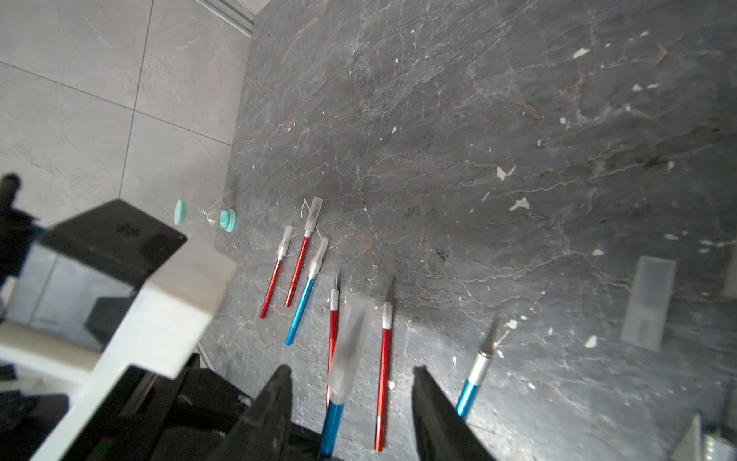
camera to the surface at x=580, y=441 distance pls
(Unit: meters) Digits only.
0.138

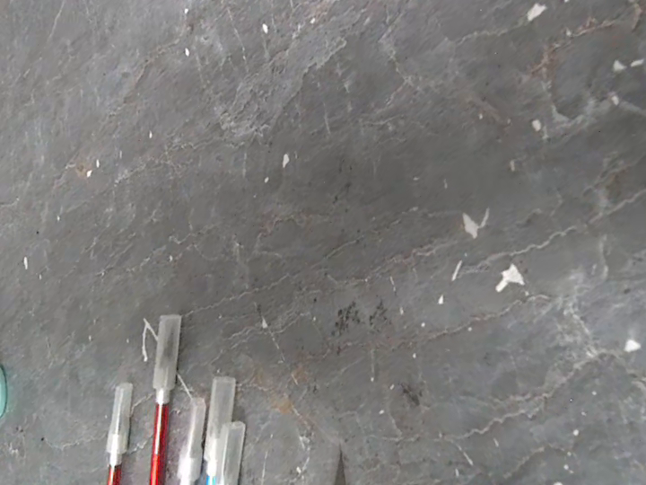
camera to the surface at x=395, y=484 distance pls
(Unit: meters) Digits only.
0.250

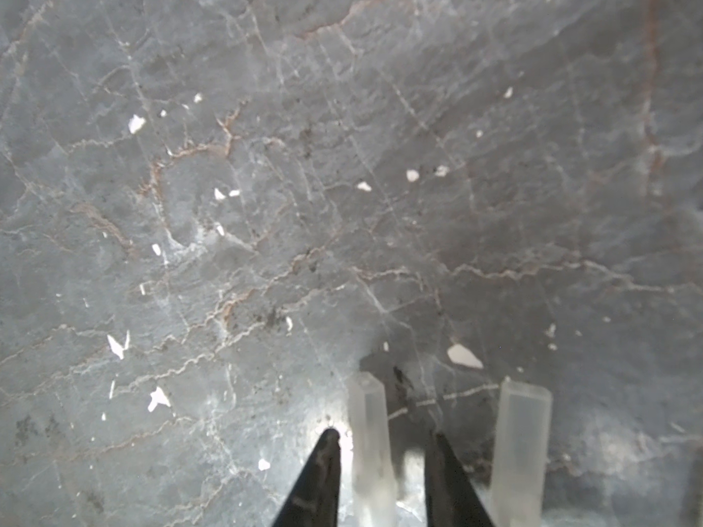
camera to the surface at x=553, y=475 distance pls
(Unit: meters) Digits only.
0.085

